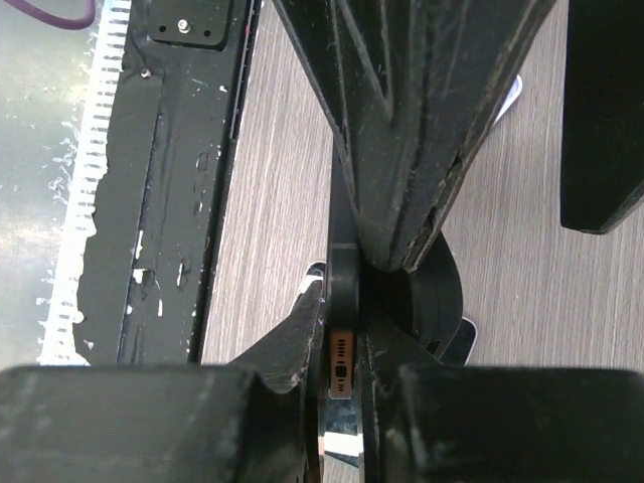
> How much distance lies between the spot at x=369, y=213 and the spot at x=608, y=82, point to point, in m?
It comes to 0.065 m.
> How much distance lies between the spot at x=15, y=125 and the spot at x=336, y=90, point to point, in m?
It comes to 0.423 m.
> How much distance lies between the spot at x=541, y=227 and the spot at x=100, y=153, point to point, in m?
It comes to 0.383 m.
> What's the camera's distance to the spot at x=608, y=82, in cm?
Approximately 9.6 cm.
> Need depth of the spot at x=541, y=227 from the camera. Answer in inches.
13.6 in from the camera.
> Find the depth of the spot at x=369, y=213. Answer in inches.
Approximately 3.5 in.
